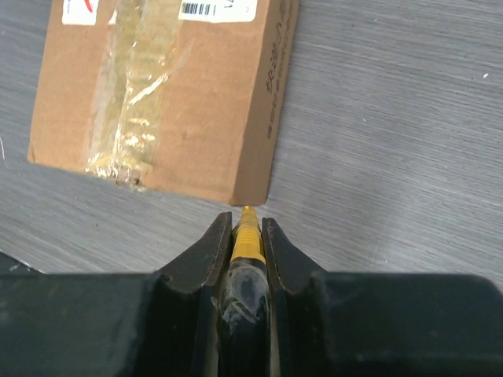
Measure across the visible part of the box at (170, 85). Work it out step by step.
True span ≈ 16.5 cm
Opposite edges: (42, 64), (281, 105)
Span in pixels = √((281 - 42)² + (105 - 64)²) = 242 px
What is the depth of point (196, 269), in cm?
8.3
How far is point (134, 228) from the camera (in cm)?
28.3
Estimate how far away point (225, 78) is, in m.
0.170
